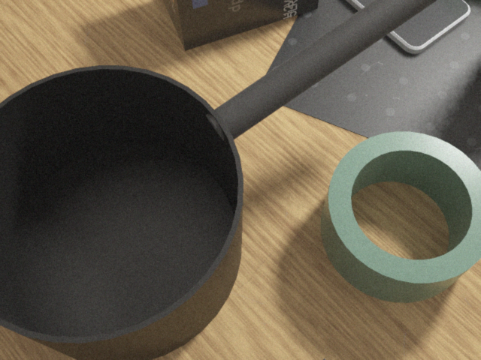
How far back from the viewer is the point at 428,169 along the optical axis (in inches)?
15.56

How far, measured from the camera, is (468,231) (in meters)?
0.357

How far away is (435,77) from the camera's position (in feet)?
1.524

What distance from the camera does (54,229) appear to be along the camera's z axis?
0.410 meters

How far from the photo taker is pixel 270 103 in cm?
34.5

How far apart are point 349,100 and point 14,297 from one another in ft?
0.934

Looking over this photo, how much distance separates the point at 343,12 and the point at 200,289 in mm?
302

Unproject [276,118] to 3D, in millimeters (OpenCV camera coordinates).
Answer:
(29, -49, 452)

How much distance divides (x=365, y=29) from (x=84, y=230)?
9.18 inches

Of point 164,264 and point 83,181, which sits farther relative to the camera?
point 83,181

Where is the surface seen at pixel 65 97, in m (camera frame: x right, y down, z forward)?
(-0.114, -0.054, 0.375)

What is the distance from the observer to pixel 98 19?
1.638ft

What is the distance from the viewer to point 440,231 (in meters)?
0.408

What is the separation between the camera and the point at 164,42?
487 millimetres

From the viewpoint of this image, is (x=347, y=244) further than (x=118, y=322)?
No

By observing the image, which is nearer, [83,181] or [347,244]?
[347,244]

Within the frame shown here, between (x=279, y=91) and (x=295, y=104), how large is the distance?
11.4 cm

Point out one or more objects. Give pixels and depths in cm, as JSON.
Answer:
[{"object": "pot", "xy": [138, 196], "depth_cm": 42.0}]
